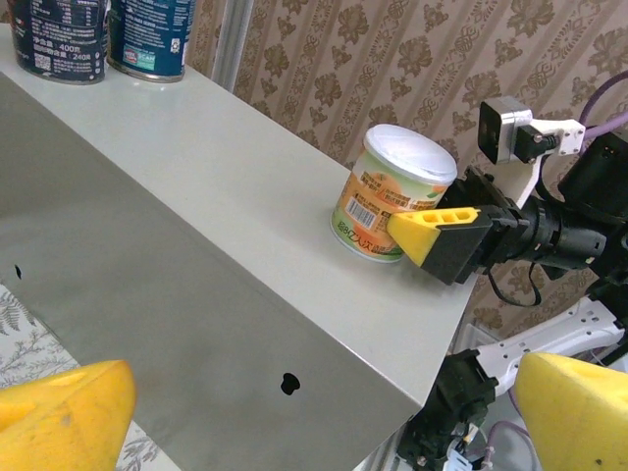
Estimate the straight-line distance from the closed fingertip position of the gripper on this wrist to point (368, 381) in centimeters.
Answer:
15.5

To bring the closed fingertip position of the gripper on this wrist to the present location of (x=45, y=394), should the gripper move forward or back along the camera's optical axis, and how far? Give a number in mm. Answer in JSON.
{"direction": "back", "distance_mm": 20}

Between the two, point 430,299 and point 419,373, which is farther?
point 430,299

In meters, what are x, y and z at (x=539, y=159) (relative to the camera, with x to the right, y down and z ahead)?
(0.163, -0.056, 0.279)

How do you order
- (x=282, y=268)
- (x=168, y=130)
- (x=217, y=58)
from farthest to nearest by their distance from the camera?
1. (x=217, y=58)
2. (x=168, y=130)
3. (x=282, y=268)

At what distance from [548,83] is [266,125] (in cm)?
50.7

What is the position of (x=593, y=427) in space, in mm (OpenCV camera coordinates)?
(49, 34, 68)

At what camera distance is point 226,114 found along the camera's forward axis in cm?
42.1

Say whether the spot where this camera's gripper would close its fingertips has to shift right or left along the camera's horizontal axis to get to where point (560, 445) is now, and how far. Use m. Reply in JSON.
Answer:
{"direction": "right", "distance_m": 0.048}

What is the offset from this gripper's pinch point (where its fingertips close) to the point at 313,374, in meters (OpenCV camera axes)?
(-0.004, 0.059, 0.165)

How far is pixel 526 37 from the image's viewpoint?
0.626 meters

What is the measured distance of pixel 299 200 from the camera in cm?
34.2

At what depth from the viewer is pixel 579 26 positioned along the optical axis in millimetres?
590

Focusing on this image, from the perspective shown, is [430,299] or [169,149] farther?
[169,149]

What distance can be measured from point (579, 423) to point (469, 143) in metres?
0.737

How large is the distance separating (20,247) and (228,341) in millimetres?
341

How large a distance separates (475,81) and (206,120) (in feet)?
1.708

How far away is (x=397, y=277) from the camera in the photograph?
1.014ft

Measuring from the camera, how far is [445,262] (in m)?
0.282

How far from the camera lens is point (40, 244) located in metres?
0.423

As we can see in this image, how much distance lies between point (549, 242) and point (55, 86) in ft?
1.485

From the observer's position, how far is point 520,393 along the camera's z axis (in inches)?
3.59

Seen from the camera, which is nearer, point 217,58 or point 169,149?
point 169,149

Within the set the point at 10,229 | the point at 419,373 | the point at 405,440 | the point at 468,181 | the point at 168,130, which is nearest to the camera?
the point at 419,373

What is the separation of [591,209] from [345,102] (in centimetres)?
59.9

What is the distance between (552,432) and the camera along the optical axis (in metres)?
0.079

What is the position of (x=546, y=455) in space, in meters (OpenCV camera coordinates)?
(0.050, 0.048, 0.082)
